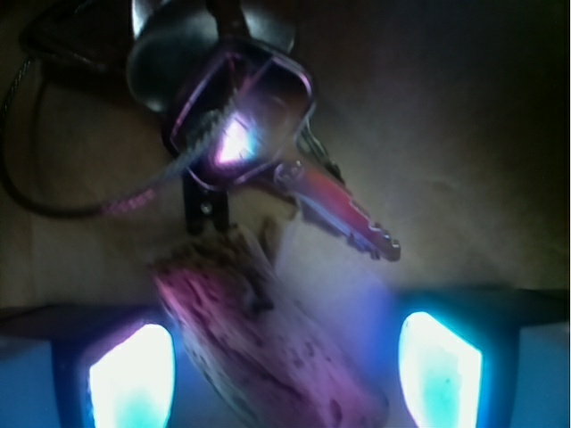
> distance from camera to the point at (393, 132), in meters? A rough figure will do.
0.09 m from the camera.
